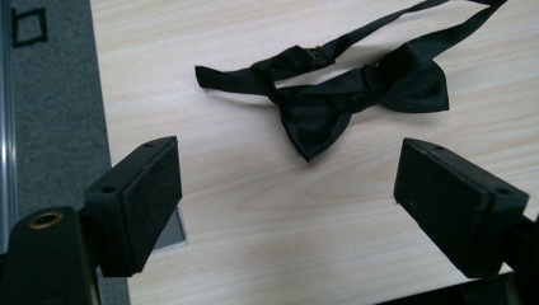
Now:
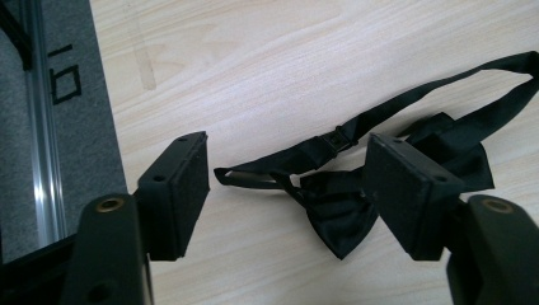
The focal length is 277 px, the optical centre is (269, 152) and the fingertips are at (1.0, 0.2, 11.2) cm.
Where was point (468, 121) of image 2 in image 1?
[434, 33]
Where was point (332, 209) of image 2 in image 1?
[305, 112]
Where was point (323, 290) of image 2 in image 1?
[288, 194]
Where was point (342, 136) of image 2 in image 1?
[322, 53]
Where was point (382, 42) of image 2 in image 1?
out of view
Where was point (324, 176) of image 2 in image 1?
[302, 86]
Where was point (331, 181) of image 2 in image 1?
[307, 87]
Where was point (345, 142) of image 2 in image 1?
[323, 58]
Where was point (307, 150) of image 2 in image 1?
[289, 56]
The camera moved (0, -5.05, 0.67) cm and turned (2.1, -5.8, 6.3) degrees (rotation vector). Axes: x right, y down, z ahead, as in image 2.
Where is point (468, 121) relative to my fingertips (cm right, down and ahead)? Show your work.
Same point in image 1: (434, 33)
Lens distortion: small
With the camera's turn undone = (434, 33) rotated by (-2.1, 5.8, -6.3) degrees = (457, 18)
Parallax in y = 18 - 121 = -103 px
Pixels from centre = 18 - 152 = -134 px
Depth = (focal length * move down - pixels from centre * move ahead) / parallax = (277 * (-5.05) - (-134) * 0.67) / (-103) = (-1398.85 - (-89.78)) / (-103) = -1309.07 / (-103) = 12.7 cm
Right of the camera = (x - centre x) * depth / focal length = (468 - 269) * 12.7 / 277 = 9.1 cm
Down from the camera = (y - centre y) * depth / focal length = (121 - 152) * 12.7 / 277 = -1.4 cm
Offset = (right, down, depth) - fingertips = (9.1, -1.4, 12.7) - (1.0, 0.2, 11.2) = (8.1, -1.6, 1.5) cm
Between the fingers? no
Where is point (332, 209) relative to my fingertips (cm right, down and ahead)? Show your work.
Same point in image 1: (305, 112)
Lens distortion: small
With the camera's turn undone = (305, 112) rotated by (-2.1, 5.8, -6.3) degrees = (330, 116)
Parallax in y = 116 - 209 = -93 px
Pixels from centre = 116 - 152 = -36 px
Depth = (focal length * move down - pixels from centre * move ahead) / parallax = (277 * (-5.05) - (-36) * 0.67) / (-93) = (-1398.85 - (-24.12)) / (-93) = -1374.73 / (-93) = 14.8 cm
Right of the camera = (x - centre x) * depth / focal length = (332 - 269) * 14.8 / 277 = 3.4 cm
Down from the camera = (y - centre y) * depth / focal length = (209 - 152) * 14.8 / 277 = 3.0 cm
Offset = (right, down, depth) - fingertips = (3.4, 3.0, 14.8) - (1.0, 0.2, 11.2) = (2.4, 2.8, 3.6) cm
Between the fingers? no
